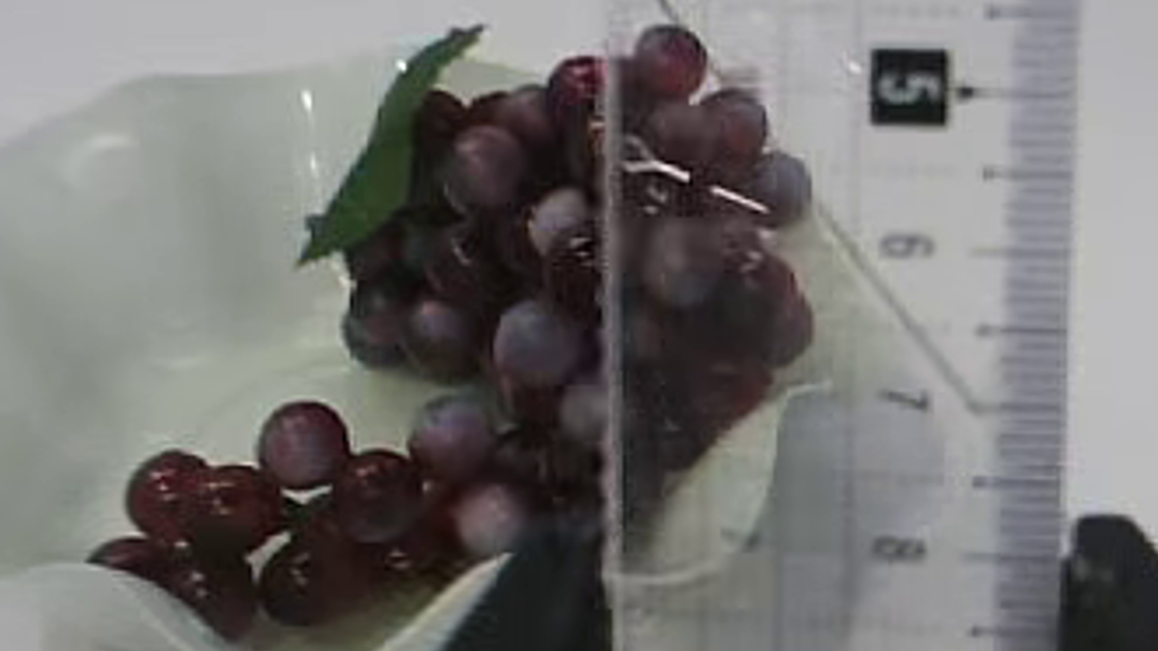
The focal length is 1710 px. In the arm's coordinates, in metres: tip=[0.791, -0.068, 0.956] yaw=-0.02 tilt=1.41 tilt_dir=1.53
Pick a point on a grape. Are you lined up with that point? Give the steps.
Grape: pixel (299, 439)
Spot straight below the gripper: (823, 567)
Error right in the picture: about -0.080 m
Error up in the picture: about 0.185 m
Picture right, in the arm's axes = (cos(yaw), sin(yaw)) = (cos(-0.02), sin(-0.02)) = (1.000, -0.020)
Picture up, in the arm's axes = (-sin(yaw), cos(yaw)) = (0.020, 1.000)
Move = error right * picture right + error up * picture up = -0.080 * (1.000, -0.020) + 0.185 * (0.020, 1.000) = (-0.076, 0.187) m
New position = tip + move = (0.791, -0.068) + (-0.076, 0.187) = (0.715, 0.119) m
Distance to move = sqrt((-0.076)^2 + 0.187^2) = 0.202 m
Lined up (within 0.02 m)? 0.202 >= 0.02, so no
